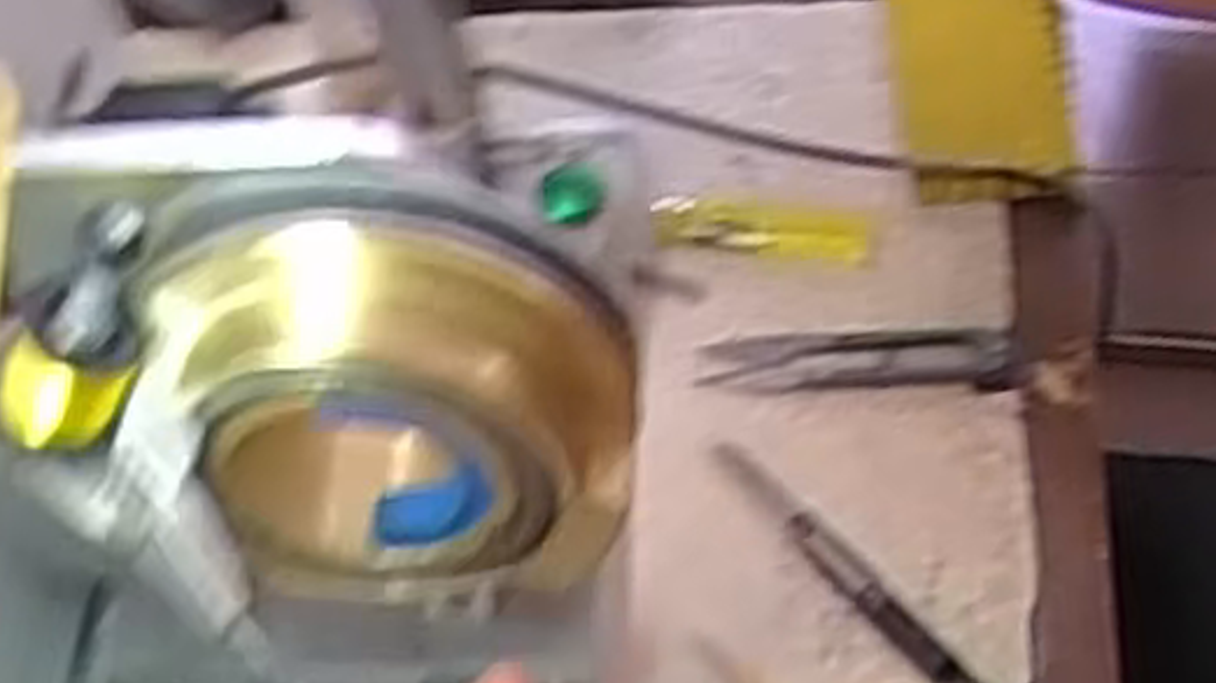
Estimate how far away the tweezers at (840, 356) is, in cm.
60.1
